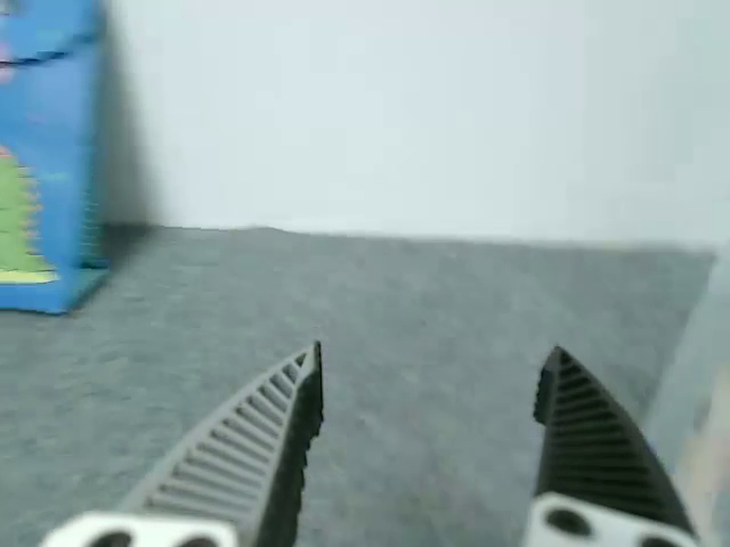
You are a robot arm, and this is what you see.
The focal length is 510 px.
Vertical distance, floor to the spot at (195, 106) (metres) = 0.13
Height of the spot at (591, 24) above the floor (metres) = 0.21
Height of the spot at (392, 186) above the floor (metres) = 0.06
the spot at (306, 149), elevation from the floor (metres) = 0.09
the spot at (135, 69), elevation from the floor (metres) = 0.15
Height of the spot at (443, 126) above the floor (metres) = 0.12
